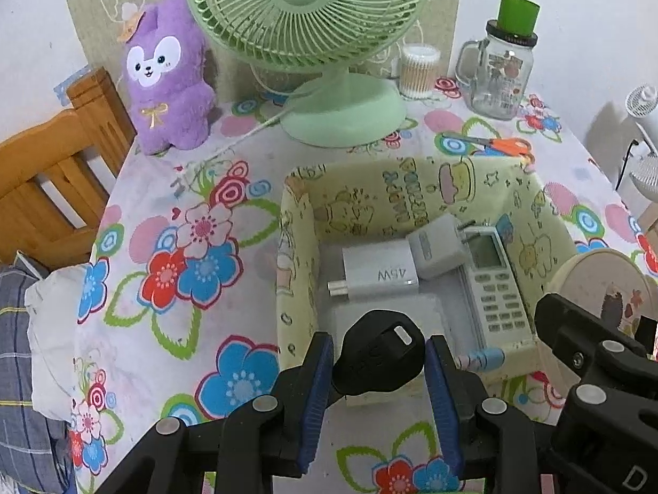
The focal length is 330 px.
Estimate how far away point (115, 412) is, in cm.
20.9
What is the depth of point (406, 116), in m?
0.428
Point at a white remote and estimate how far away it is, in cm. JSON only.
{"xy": [495, 285], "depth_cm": 26.1}
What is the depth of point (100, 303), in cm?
26.6
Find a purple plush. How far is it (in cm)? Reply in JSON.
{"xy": [164, 77], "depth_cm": 30.7}
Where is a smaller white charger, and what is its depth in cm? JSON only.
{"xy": [436, 248], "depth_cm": 26.4}
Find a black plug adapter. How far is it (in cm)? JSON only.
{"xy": [376, 357], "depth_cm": 12.1}
